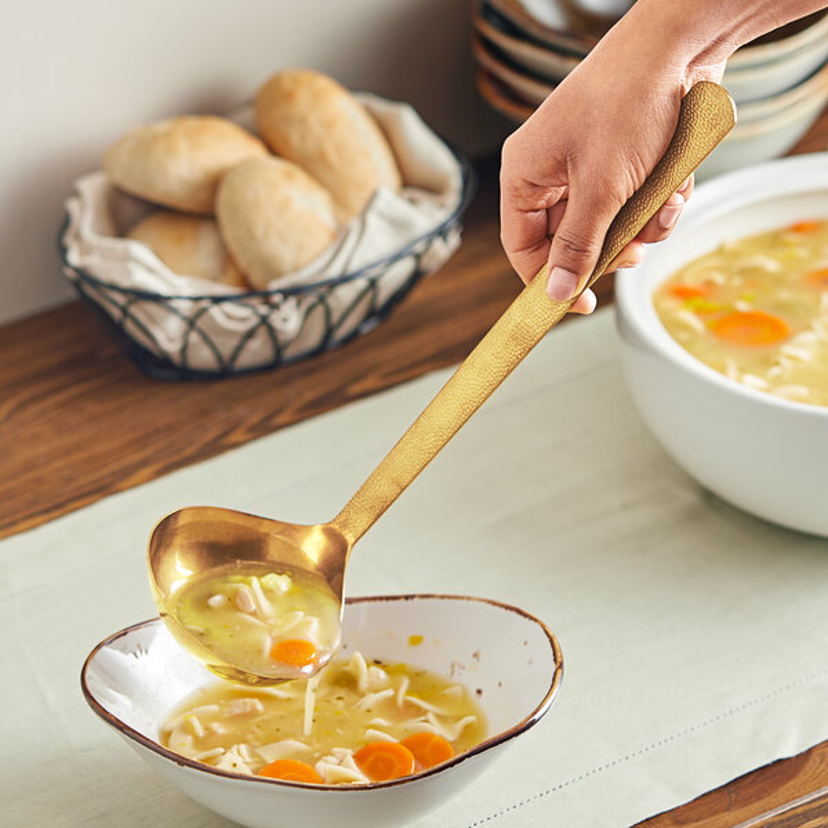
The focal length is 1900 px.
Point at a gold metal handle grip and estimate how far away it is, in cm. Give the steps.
Position in the image: (534, 318)
Opposite edges: (344, 533), (729, 98)
Size in pixels = sqrt((729 - 344)^2 + (533 - 98)^2) = 581 px
Real size: about 27.5 cm
Distance = focal length * real size / size in pixels = 1900 * 27.5 / 581 = 89.9 cm
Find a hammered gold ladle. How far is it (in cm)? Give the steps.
Position in the image: (431, 429)
Opposite edges: (174, 632), (733, 123)
Size in pixels = sqrt((733 - 174)^2 + (632 - 123)^2) = 756 px
Real size: about 36.5 cm
Distance = focal length * real size / size in pixels = 1900 * 36.5 / 756 = 91.7 cm
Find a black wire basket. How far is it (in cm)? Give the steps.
Position in the image: (262, 312)
Opposite edges: (117, 341), (457, 242)
Size in pixels = sqrt((457 - 117)^2 + (341 - 242)^2) = 354 px
Real size: about 22.3 cm
Distance = focal length * real size / size in pixels = 1900 * 22.3 / 354 = 119.7 cm
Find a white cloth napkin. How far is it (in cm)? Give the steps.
Position in the image: (276, 311)
Opposite edges: (94, 300), (458, 206)
Size in pixels = sqrt((458 - 94)^2 + (300 - 206)^2) = 376 px
Real size: about 23.8 cm
Distance = focal length * real size / size in pixels = 1900 * 23.8 / 376 = 120.3 cm
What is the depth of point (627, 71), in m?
0.88
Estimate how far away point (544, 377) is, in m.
1.22
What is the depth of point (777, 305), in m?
1.11
